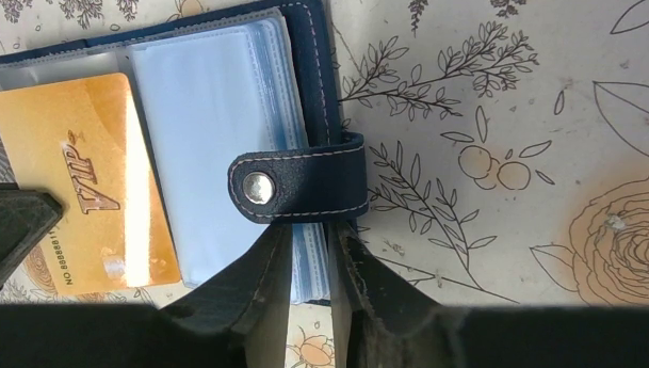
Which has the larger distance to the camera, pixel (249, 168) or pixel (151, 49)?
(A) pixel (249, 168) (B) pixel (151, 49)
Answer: B
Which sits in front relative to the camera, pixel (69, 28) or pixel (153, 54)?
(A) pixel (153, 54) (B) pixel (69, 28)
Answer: A
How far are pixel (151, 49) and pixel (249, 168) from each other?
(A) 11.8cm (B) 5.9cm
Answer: B
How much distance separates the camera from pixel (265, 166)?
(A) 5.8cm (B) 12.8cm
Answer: B
